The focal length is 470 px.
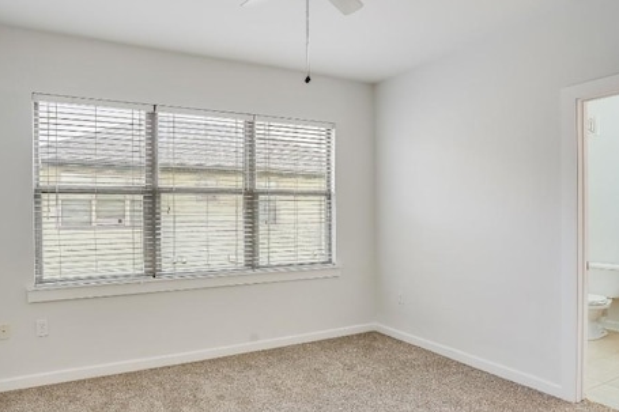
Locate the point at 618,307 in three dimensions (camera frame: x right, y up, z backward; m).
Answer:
(3.16, -1.04, -4.74)

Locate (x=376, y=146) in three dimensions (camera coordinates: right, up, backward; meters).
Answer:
(0.68, 0.61, -4.75)

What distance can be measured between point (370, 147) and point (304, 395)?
8.44ft

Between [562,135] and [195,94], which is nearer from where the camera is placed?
[562,135]

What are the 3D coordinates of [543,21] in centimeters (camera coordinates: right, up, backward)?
(156, 124, -314)

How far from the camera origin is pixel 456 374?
3477mm

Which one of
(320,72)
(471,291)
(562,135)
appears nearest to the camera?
(562,135)

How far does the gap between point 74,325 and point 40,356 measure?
0.96 feet

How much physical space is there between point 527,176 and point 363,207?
1769 mm

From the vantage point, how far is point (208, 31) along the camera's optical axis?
3.39 m

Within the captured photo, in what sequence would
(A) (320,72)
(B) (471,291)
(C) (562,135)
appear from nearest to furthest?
(C) (562,135) → (B) (471,291) → (A) (320,72)

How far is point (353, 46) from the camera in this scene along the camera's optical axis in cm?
371

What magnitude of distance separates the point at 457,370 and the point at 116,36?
11.8ft

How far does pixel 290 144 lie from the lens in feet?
14.4

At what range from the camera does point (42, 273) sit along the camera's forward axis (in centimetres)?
339

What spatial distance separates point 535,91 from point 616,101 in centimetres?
223

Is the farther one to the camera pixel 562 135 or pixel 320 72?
pixel 320 72

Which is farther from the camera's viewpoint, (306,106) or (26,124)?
(306,106)

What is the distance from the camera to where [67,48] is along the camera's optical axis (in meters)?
3.44

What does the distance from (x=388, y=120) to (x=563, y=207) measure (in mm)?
1997

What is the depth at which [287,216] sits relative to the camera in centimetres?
438

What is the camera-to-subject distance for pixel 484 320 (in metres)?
3.57

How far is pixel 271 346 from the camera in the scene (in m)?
4.16
